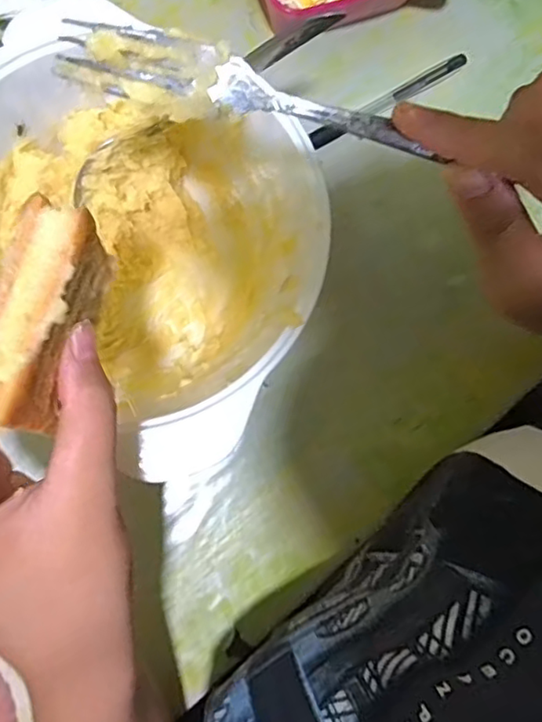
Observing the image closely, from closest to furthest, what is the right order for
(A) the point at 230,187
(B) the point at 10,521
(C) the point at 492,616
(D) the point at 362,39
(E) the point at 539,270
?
(B) the point at 10,521 → (E) the point at 539,270 → (C) the point at 492,616 → (A) the point at 230,187 → (D) the point at 362,39

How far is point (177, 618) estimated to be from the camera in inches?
13.89

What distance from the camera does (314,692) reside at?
259mm

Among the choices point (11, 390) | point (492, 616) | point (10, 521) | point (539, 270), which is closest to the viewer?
point (11, 390)

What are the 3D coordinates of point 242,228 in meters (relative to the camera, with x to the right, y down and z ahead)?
(-0.017, -0.078, 0.353)

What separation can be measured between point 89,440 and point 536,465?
7.31 inches

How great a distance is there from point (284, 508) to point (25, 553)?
20.7cm

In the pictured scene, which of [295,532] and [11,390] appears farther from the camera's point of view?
[295,532]

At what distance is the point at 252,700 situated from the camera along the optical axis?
0.27 meters

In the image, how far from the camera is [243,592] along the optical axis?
1.182ft

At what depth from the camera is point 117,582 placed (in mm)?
197

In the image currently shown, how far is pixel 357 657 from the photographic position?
0.26 m

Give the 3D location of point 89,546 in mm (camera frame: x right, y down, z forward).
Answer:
(-54, 52, 185)

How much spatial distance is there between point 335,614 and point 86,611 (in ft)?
0.44

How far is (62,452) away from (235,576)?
0.659ft

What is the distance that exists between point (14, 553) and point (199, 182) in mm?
245

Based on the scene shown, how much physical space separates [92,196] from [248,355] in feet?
0.41

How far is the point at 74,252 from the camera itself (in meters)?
0.16

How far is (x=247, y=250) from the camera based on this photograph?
35.1 cm

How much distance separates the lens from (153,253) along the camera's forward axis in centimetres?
35.3

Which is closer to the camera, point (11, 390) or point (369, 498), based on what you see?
point (11, 390)

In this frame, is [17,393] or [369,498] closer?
[17,393]

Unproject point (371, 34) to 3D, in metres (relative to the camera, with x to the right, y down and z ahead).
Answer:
(0.064, -0.211, 0.384)
